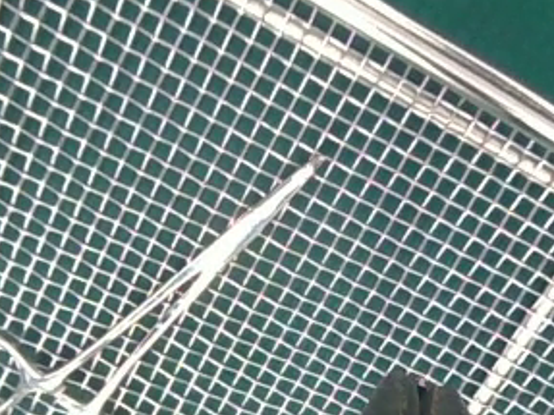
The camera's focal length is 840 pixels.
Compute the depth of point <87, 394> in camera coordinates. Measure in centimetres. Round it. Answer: Depth: 24 cm.
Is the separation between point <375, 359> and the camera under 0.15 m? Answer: nope
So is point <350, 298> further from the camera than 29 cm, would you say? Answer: nope
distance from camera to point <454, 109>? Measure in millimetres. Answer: About 205 mm from the camera.
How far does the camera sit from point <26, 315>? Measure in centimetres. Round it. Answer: 24 cm from the camera.
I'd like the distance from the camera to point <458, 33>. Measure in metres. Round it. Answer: Looks like 0.20 m.
